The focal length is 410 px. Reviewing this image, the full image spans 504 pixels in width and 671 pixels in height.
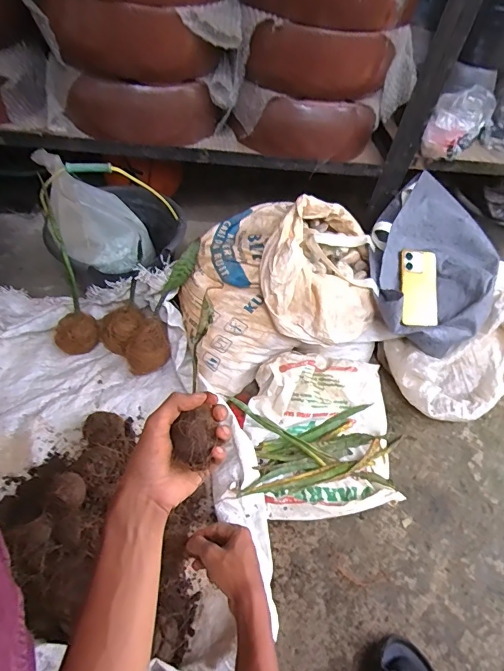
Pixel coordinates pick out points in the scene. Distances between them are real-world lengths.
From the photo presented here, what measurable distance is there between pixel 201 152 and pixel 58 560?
75.3 centimetres

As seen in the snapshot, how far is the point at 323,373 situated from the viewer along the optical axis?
33.84 inches

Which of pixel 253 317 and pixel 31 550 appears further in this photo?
pixel 253 317

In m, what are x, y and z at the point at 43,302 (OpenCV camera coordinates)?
(-0.443, -0.071, 0.878)

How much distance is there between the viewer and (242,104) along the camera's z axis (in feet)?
2.688

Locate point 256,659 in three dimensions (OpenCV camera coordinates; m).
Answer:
(0.004, 0.319, 0.405)

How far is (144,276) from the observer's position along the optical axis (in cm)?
78.3

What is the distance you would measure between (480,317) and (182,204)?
84.7 centimetres

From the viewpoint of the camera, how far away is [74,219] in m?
0.686

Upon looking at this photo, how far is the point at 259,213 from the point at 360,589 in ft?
2.295

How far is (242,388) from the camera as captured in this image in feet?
2.747

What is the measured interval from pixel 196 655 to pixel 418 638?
13.11 inches

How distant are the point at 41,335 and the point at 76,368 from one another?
10.8 centimetres

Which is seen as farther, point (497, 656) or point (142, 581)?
point (497, 656)

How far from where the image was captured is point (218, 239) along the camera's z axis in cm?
83.8

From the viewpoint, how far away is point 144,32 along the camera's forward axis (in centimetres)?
72.9

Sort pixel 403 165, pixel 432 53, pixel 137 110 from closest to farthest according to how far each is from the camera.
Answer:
pixel 432 53, pixel 137 110, pixel 403 165

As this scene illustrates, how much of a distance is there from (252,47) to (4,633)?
2.818 ft

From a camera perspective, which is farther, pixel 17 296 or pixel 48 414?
pixel 17 296

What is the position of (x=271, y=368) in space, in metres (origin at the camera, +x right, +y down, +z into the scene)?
(0.037, 0.063, 0.786)

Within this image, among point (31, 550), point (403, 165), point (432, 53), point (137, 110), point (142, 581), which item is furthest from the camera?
point (403, 165)

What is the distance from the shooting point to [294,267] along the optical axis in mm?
705

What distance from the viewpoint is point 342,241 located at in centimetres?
86.2
